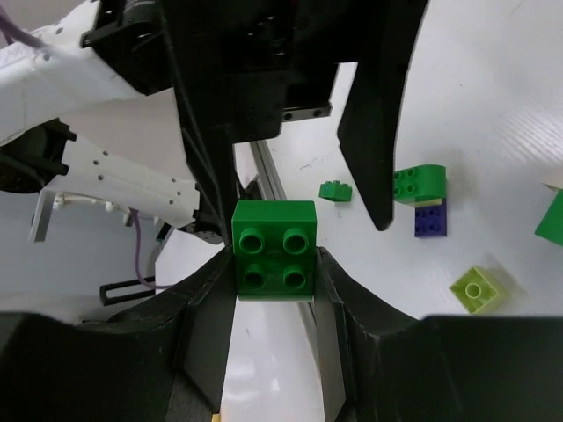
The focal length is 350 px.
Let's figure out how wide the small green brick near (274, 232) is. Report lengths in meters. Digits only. 0.031
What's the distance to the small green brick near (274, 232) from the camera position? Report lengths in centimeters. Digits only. 12.8
